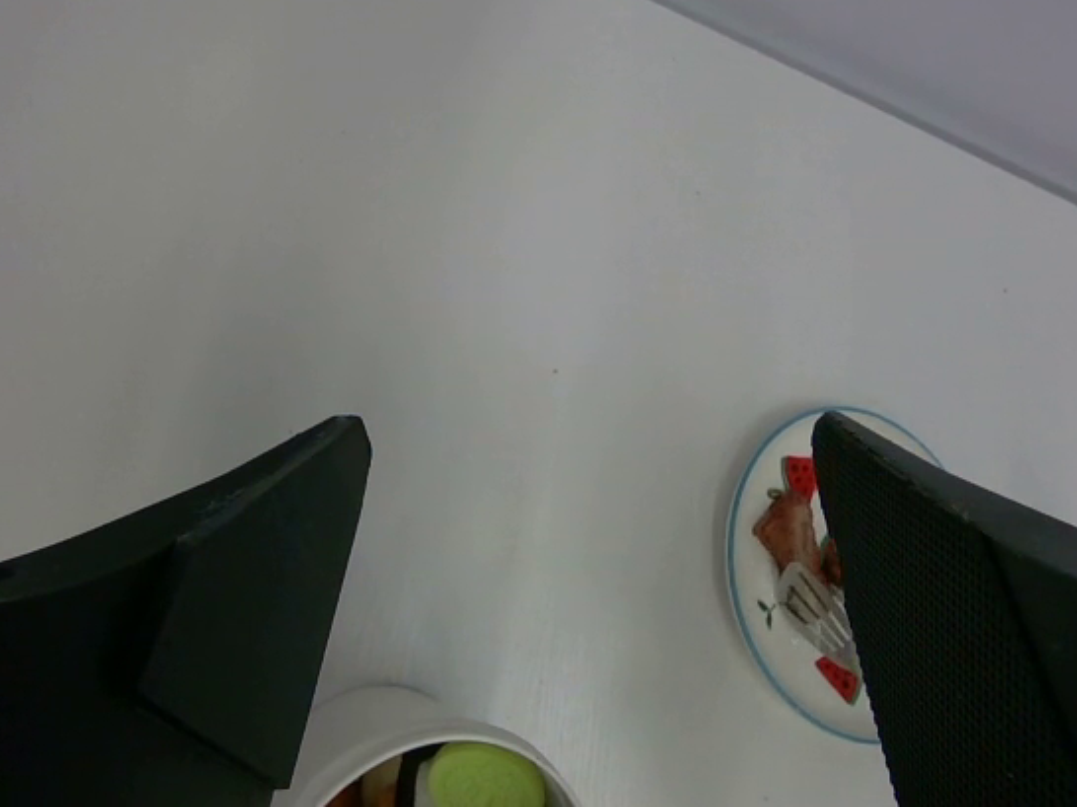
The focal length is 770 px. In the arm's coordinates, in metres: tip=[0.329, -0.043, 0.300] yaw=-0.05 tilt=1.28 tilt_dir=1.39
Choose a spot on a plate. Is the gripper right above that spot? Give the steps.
Plate: at (786, 658)
Where the gripper would land: (363, 559)
Error right in the picture ≈ 0.251 m
Error up in the picture ≈ -0.048 m
Picture right, in the arm's axes = (cos(yaw), sin(yaw)) = (cos(-0.05), sin(-0.05)) = (0.999, -0.050)
Picture up, in the arm's axes = (-sin(yaw), cos(yaw)) = (0.050, 0.999)
Move = error right × picture right + error up × picture up = 0.251 × (0.999, -0.050) + (-0.048) × (0.050, 0.999) = (0.248, -0.061) m
New position = tip + move = (0.329, -0.043) + (0.248, -0.061) = (0.577, -0.104) m
Distance to move = √(0.248² + (-0.061)²) = 0.255 m
Lined up (within 0.02 m)? 0.255 ≥ 0.02, so no
